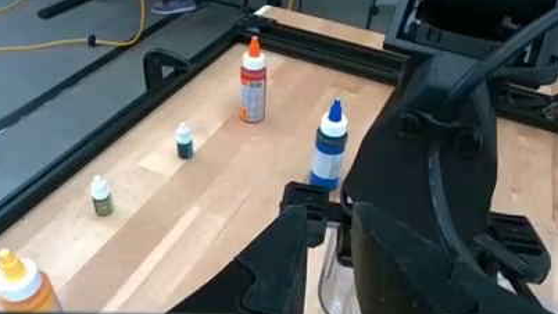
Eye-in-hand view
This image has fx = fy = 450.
Q: Tell me the distance between the surface at <86, 100> and the surface at <439, 214>. Use centimeters. Just the number.
A: 213.5
Q: Tell me the distance between the surface at <339, 57> and the surface at <17, 95>. Use centimeters. Just the number.
A: 183.5
Q: Tell me the distance between the surface at <254, 152> and the surface at <188, 103>. Use centimeters. Just the number.
A: 14.5
Q: For this image, is the camera closer to the surface at <213, 266> or not, when compared with the surface at <254, 152>?
A: Yes.
Q: From where this photo was taken, how far away is the surface at <86, 100> in centimeters? Just the number.
A: 208.4
Q: So how far away from us is the surface at <439, 214> in this picture in centimeters? Just the number.
A: 20.3
Q: Estimate depth: the surface at <188, 103>. Use centimeters. Just the number.
A: 66.8
